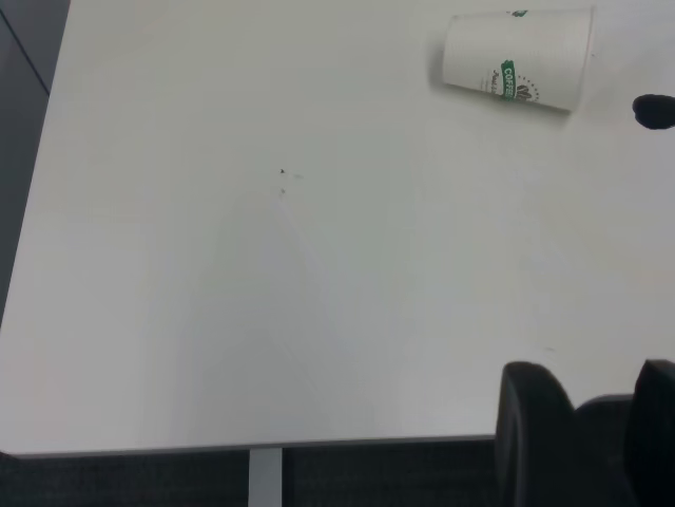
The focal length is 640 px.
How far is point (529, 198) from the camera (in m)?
0.55
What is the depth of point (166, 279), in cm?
51.3
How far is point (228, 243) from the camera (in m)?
0.53
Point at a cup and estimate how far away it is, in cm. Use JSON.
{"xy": [517, 58], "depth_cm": 54.4}
